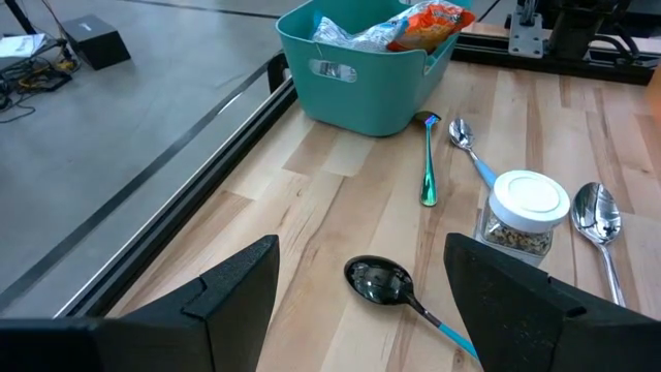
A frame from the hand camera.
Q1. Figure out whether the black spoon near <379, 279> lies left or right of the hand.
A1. right

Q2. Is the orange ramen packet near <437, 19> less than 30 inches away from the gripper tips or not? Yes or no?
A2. Yes

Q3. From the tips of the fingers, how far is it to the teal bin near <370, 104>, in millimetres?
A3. 297

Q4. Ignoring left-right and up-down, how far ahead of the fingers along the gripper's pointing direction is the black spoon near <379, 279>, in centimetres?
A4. 13.5

